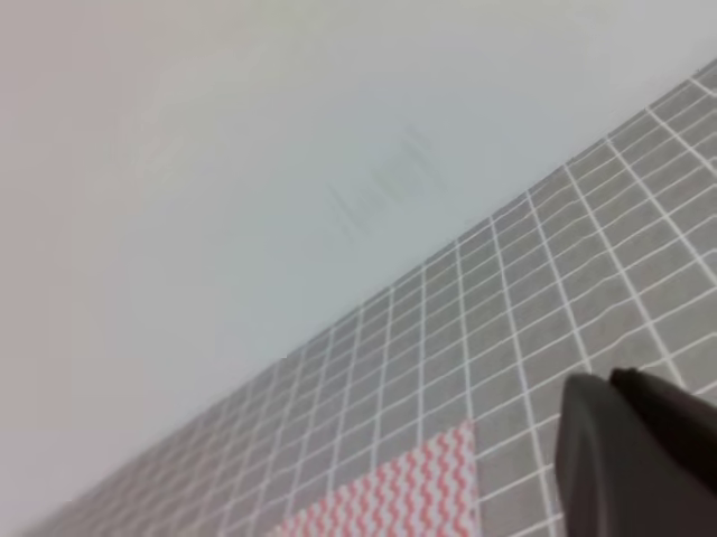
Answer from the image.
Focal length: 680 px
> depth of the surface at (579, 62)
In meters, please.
0.578 meters, roughly.
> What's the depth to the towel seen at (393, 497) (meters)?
It's 0.436 meters away.
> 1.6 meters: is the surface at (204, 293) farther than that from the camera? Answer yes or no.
No
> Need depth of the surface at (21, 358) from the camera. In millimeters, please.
About 733 millimeters.
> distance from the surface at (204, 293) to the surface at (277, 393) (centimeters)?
About 12.5 centimeters.
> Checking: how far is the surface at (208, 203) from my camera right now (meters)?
Roughly 0.643 meters.
